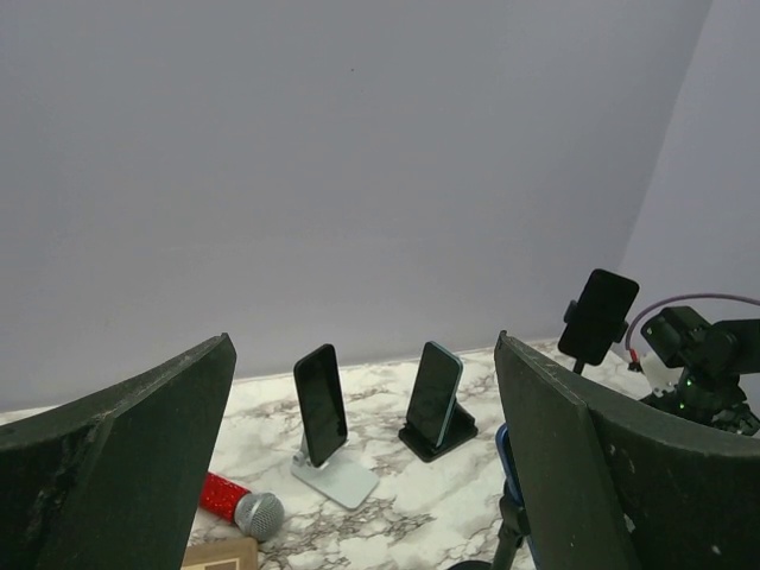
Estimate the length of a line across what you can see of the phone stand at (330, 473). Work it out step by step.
True size ≈ 5.7 cm
Edges: (319, 491), (342, 457)
Apparent size = √((342 - 319)² + (491 - 457)²) = 41 px
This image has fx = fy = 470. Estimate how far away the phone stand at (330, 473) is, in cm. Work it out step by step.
Depth = focal length × true size / apparent size = 470 × 5.7 / 41 = 65.3 cm
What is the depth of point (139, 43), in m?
0.55
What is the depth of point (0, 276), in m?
0.60
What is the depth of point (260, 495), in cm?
53.3
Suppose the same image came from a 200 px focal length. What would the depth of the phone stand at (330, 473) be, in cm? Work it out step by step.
Depth = focal length × true size / apparent size = 200 × 5.7 / 41 = 27.8 cm
